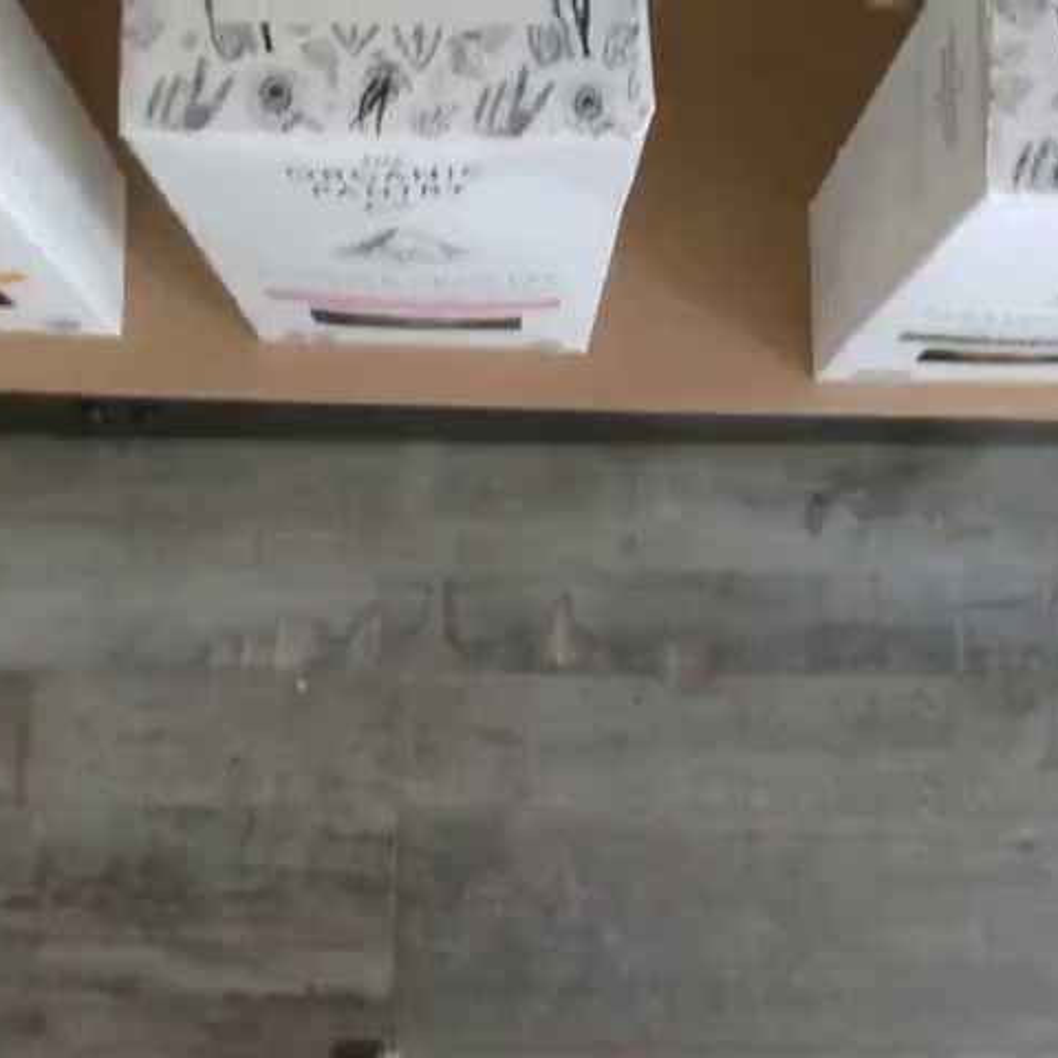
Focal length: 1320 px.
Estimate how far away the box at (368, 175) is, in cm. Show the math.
True size ≈ 11.8 cm
Endpoints: (153, 175), (633, 175)
Size in pixels = 633 - 153 = 480 px
Depth = focal length * true size / size in pixels = 1320 * 11.8 / 480 = 32.5 cm
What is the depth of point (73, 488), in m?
0.548
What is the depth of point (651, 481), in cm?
54.8
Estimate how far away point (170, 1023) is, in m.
0.517
